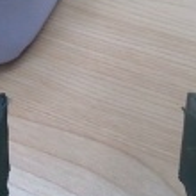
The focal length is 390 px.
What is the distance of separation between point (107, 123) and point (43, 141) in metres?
0.029

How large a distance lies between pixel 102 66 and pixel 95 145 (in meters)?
0.045

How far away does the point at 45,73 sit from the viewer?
18.7 cm

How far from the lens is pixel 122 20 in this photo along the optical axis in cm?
21.2

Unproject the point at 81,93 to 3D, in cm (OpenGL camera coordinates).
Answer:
(-0.8, 0.2, -17.9)

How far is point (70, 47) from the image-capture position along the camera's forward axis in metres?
0.199

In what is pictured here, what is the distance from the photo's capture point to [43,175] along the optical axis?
15.3 cm

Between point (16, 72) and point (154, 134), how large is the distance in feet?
0.241

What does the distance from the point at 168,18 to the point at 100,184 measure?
0.104 meters

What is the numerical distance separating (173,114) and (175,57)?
35 mm

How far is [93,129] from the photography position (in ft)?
0.547

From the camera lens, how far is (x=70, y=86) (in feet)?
0.597

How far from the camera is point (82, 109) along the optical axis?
0.568ft

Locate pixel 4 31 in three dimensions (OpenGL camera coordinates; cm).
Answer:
(-4.3, 3.1, -17.5)

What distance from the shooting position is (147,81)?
0.183 m

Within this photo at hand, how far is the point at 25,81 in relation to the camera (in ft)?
0.606

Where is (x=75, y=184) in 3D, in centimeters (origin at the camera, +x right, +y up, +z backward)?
(-0.9, -3.4, -15.0)
